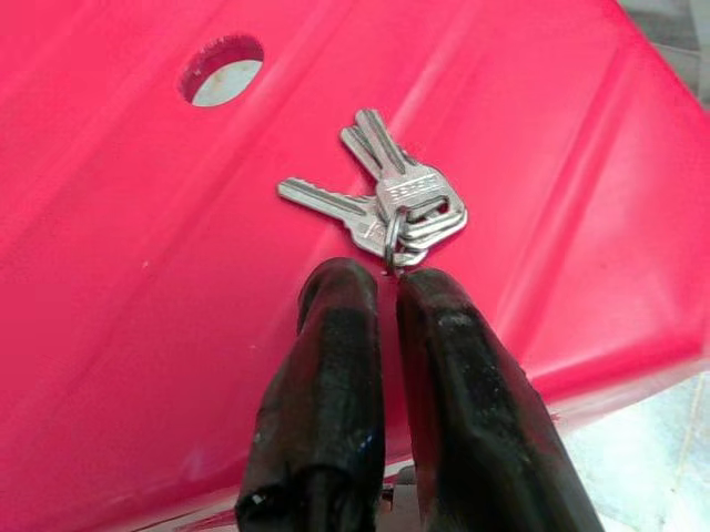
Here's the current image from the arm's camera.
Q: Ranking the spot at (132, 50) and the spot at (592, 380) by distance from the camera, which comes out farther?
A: spot at (132, 50)
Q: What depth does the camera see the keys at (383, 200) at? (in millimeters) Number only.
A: 112
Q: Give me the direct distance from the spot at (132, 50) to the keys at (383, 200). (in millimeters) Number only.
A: 116
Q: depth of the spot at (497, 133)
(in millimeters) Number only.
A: 121
